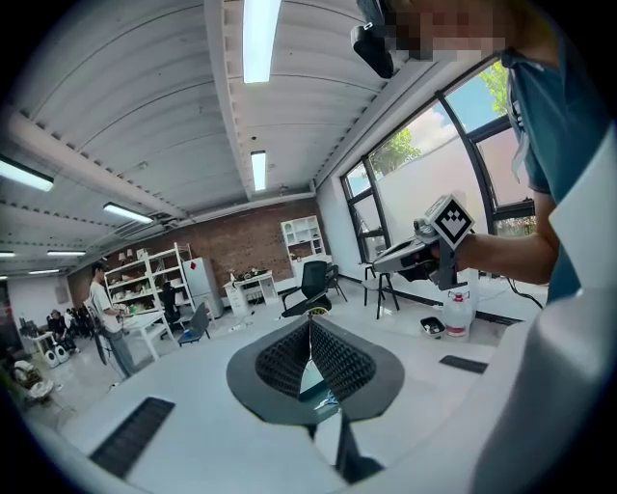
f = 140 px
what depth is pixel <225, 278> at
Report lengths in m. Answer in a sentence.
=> Along the camera's viewing axis, pixel <225, 278> is 3.90 m out.
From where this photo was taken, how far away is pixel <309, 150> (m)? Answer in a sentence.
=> Pixel <309, 150> has a depth from the camera of 2.67 m.
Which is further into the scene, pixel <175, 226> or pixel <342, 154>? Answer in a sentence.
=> When pixel <175, 226> and pixel <342, 154> are compared by camera distance, the farther is pixel <175, 226>.
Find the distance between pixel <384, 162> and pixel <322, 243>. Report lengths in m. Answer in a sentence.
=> The distance separating pixel <384, 162> and pixel <322, 243> is roughly 2.82 m.
